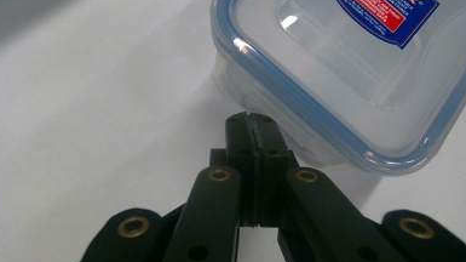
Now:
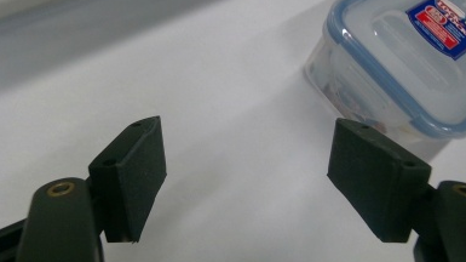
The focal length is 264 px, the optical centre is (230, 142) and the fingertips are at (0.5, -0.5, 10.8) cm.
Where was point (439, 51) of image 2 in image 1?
[379, 38]
